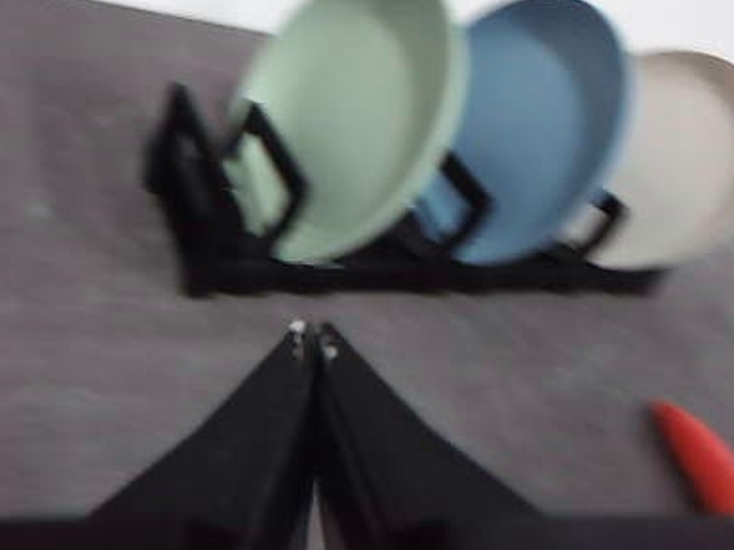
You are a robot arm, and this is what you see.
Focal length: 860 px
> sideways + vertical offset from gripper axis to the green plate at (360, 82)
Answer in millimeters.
right: 31 millimeters / down: 69 millimeters
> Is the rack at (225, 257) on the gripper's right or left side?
left
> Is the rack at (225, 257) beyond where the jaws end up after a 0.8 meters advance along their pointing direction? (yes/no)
no
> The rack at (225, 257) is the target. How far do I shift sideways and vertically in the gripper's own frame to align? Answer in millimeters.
left: 52 millimeters / down: 153 millimeters
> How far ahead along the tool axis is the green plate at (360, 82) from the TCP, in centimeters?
44.3 centimeters
